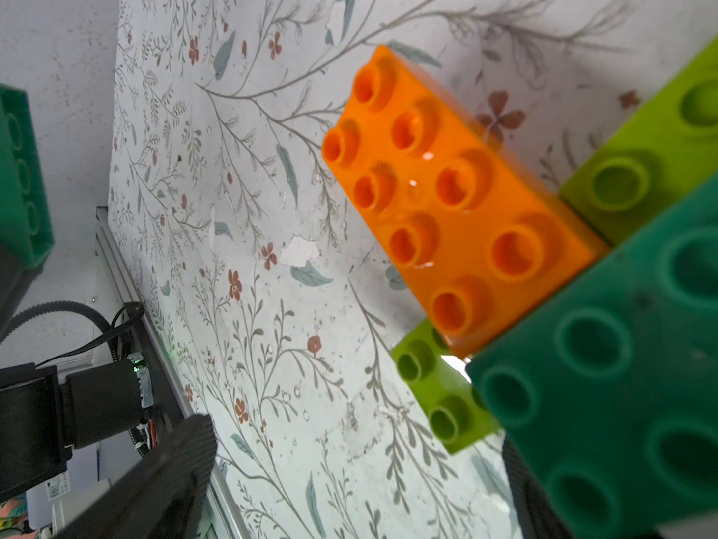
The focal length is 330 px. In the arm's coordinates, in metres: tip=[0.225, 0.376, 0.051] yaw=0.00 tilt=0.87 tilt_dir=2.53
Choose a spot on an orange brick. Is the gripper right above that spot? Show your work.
Orange brick: pixel (447, 199)
Going straight down, the gripper lands at: (426, 398)
Gap right in the picture: about 0.030 m
Gap up in the picture: about 0.061 m
Picture right, in the arm's axes = (cos(yaw), sin(yaw)) = (cos(0.00), sin(0.00)) = (1.000, 0.000)
Picture up, in the arm's axes = (-sin(yaw), cos(yaw)) = (0.000, 1.000)
Move = gap right * picture right + gap up * picture up = 0.030 * (1.000, 0.000) + 0.061 * (0.000, 1.000) = (0.030, 0.061) m
Goal = tip + move = (0.225, 0.376) + (0.030, 0.061) = (0.255, 0.437) m
Distance to move = sqrt(0.030^2 + 0.061^2) = 0.068 m
Lined up (within 0.02 m)? 0.068 >= 0.02, so no
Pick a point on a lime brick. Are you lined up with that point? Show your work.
Lime brick: pixel (443, 394)
Going straight down, the gripper lands at: (426, 398)
Gap right in the picture: about 0.018 m
Gap up in the picture: about 0.012 m
Picture right, in the arm's axes = (cos(yaw), sin(yaw)) = (cos(0.00), sin(0.00)) = (1.000, 0.000)
Picture up, in the arm's axes = (-sin(yaw), cos(yaw)) = (0.000, 1.000)
Move = gap right * picture right + gap up * picture up = 0.018 * (1.000, 0.000) + 0.012 * (0.000, 1.000) = (0.018, 0.012) m
Goal = tip + move = (0.225, 0.376) + (0.018, 0.012) = (0.243, 0.388) m
Distance to move = sqrt(0.018^2 + 0.012^2) = 0.022 m
Lined up (within 0.02 m)? 0.022 >= 0.02, so no
